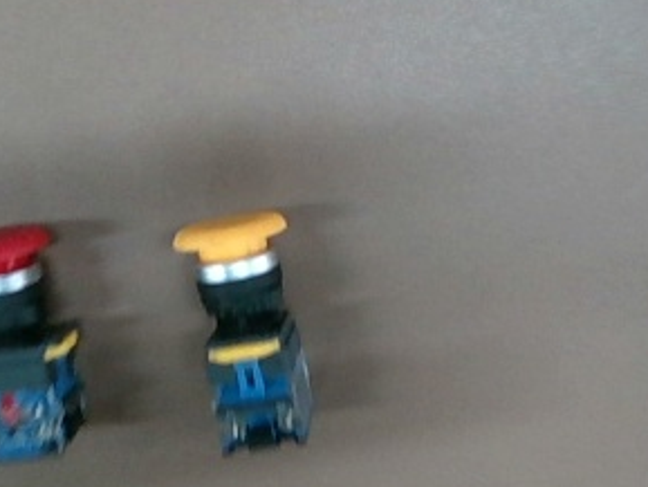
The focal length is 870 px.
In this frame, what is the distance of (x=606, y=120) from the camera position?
31.1 centimetres

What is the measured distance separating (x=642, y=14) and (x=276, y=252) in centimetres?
15.7

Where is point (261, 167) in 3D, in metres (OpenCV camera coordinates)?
(-0.022, -0.028, 0.321)

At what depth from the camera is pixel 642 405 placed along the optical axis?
1.080 feet

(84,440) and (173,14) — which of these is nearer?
(173,14)

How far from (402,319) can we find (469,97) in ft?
0.284

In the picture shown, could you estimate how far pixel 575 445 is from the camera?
1.093ft

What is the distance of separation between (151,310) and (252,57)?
4.02 inches

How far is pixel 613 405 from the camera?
12.98 inches

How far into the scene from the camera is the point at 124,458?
0.343m

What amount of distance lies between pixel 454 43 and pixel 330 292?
0.336 ft

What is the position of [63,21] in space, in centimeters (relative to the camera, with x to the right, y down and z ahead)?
(-9.2, -8.0, 31.5)

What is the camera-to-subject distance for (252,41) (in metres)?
0.313

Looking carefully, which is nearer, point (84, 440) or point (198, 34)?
point (198, 34)

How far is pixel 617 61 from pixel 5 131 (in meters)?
0.224

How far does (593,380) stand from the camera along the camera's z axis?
32.8cm

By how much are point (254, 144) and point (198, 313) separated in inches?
2.64

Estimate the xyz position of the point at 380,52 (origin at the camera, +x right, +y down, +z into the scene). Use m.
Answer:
(0.021, -0.069, 0.311)

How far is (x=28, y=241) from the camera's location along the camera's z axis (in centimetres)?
31.1

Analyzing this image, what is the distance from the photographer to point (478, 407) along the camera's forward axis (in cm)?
33.3
